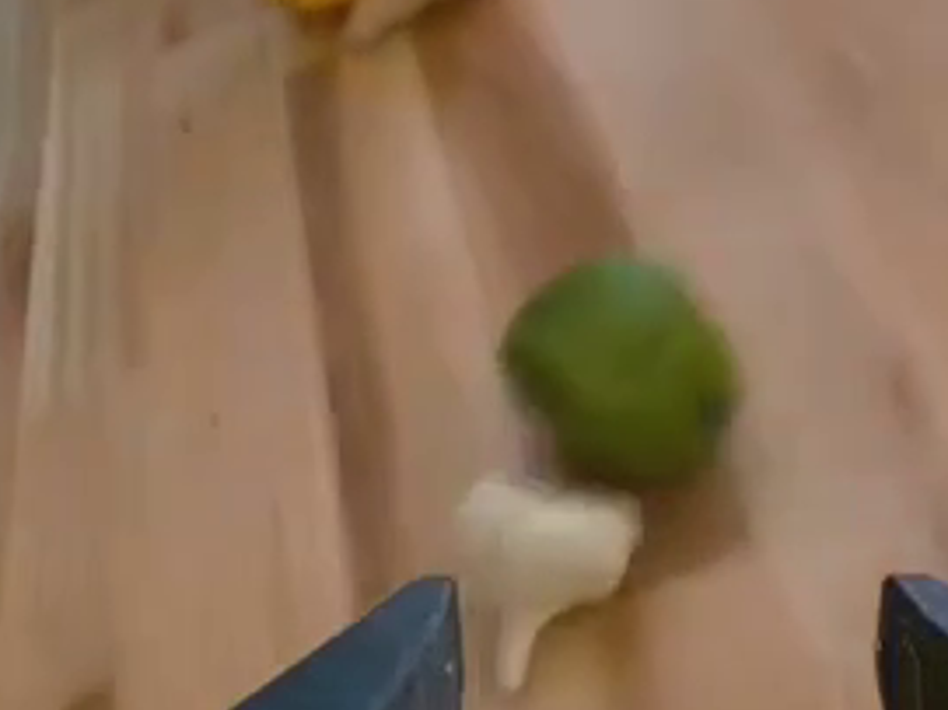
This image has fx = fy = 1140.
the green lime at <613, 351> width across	4 cm
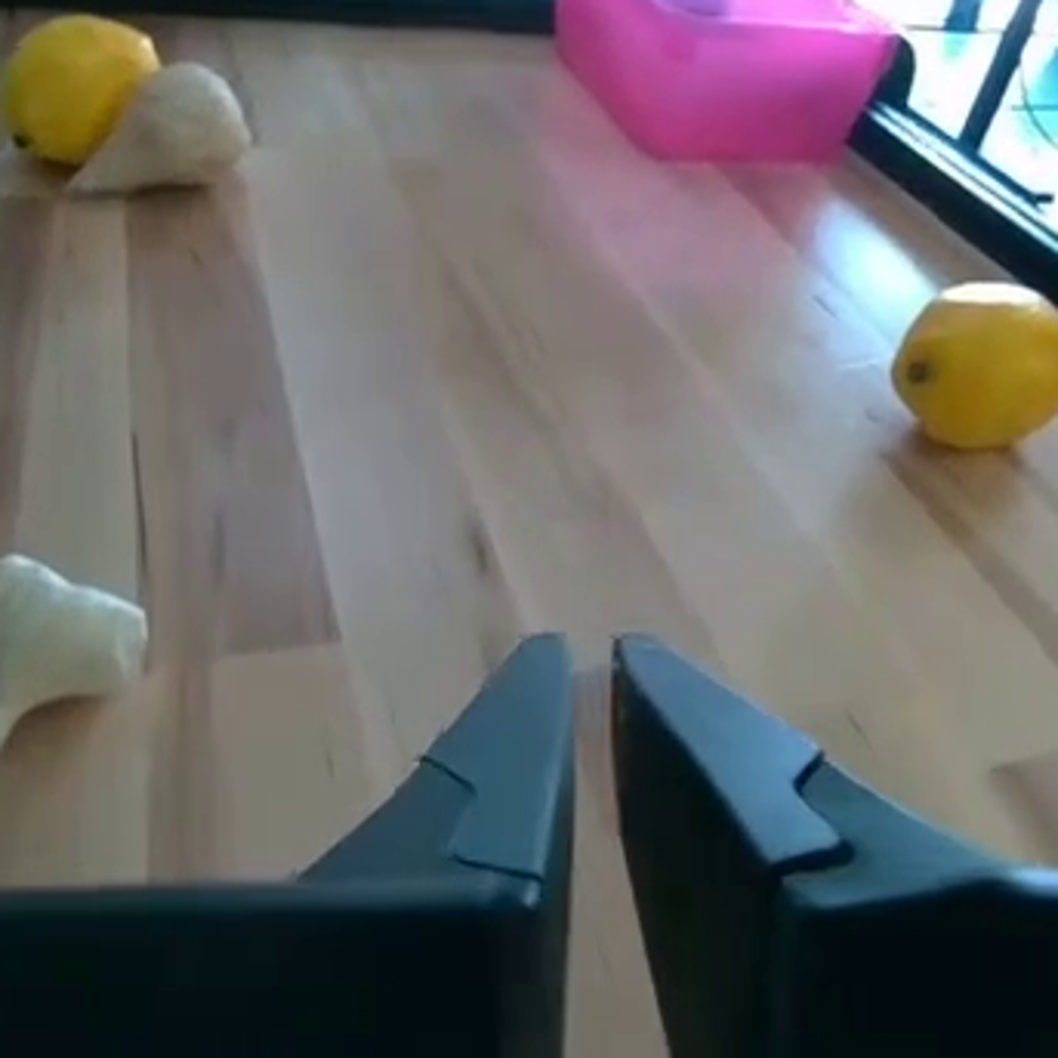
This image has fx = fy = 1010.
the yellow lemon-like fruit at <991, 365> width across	5 cm
